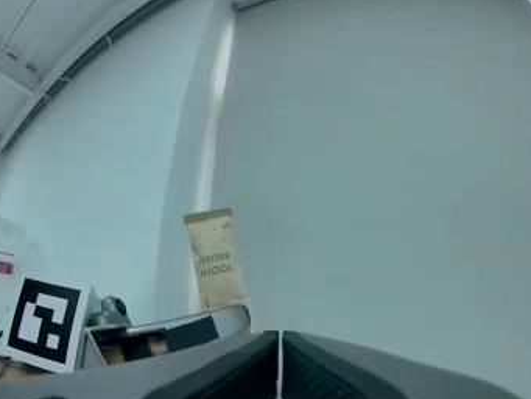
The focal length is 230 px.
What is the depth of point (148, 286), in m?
0.518
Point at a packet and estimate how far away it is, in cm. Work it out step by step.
Location: (215, 261)
Opposite edges: (193, 265), (235, 257)
Apparent size = sqrt((235 - 193)^2 + (265 - 257)^2) = 43 px
True size: about 4.0 cm
Depth = focal length * true size / apparent size = 230 * 4.0 / 43 = 21.4 cm
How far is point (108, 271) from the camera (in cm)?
58.6
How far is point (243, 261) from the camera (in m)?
0.633
